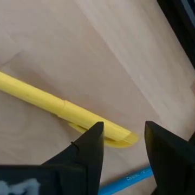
The blue pen near (125, 177) relative to the end effector axis, up/down, as seen from the wrist camera (cm)? -> Should be 5.6 centimetres down.
Please say whether the yellow pen near (25, 92) lies to the right of the robot's hand. -> no
Determine the left-right offset of the blue pen near (125, 177) from the fingertips. (Unit: cm) -> About 0.5 centimetres to the right.
If I want the jaws centered on the yellow pen near (25, 92) vertically in the wrist view, how far up or down do I go (cm)? -> 2.3 centimetres up in the tool frame.
Along the approach direction, how far must the gripper still advance to reach the blue pen near (125, 177) (cm)? -> About 1.5 centimetres.
